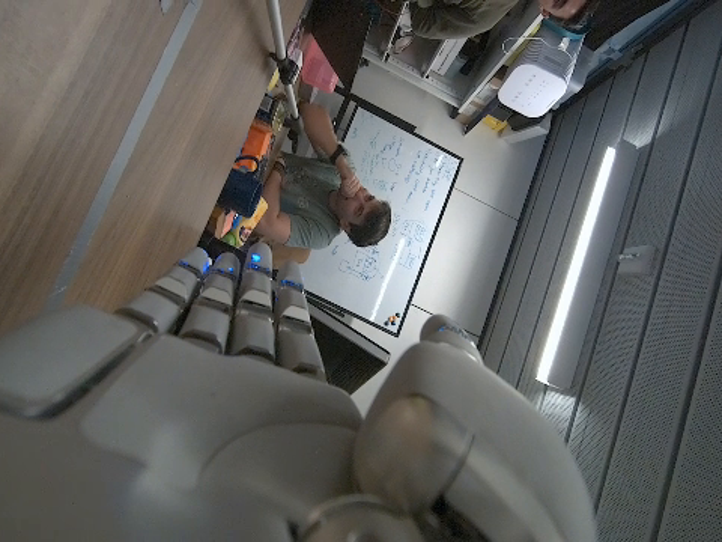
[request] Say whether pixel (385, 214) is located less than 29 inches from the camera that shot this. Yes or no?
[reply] no
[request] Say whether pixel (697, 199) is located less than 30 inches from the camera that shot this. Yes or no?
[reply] no
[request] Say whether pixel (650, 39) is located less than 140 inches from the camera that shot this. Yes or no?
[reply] yes
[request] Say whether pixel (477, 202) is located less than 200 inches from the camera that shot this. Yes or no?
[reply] yes
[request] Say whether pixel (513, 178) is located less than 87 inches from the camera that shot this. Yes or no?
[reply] no
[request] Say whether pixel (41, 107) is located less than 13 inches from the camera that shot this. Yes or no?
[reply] yes
